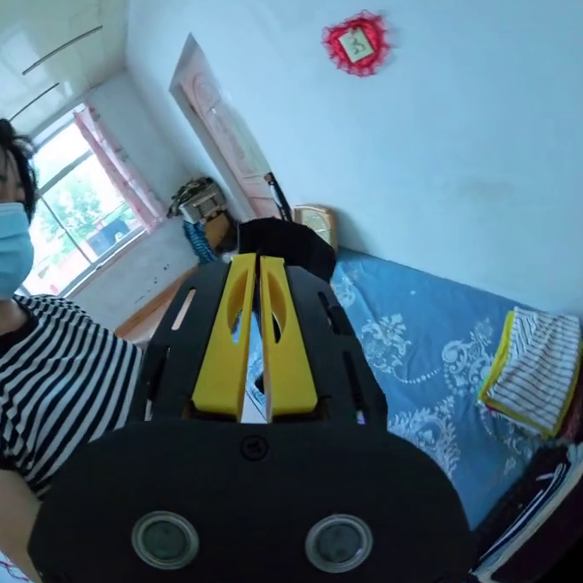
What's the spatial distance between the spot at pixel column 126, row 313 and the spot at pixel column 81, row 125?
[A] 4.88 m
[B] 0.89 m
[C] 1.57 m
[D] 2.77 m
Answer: D
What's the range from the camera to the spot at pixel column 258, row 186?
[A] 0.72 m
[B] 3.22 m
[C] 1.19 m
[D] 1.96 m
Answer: D
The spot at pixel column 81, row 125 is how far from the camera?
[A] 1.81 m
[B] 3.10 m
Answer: A
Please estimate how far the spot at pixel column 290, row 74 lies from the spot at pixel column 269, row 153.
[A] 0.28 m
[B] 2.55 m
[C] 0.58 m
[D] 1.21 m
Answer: C
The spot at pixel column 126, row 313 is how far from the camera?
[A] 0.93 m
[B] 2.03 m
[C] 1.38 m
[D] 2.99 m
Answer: D
